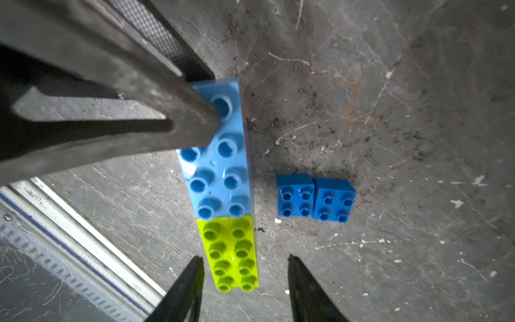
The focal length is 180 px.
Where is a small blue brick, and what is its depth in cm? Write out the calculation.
Location: (295, 187)
Opposite edges: (277, 196), (313, 195)
Size in pixels = sqrt((313 - 277)^2 + (196 - 195)^2) = 36 px
True size ≈ 3.1 cm
Distance from the camera = focal length * true size / size in pixels = 180 * 3.1 / 36 = 15.5 cm
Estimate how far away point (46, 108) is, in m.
0.17
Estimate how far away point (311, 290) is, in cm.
6.9
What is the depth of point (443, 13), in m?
0.12
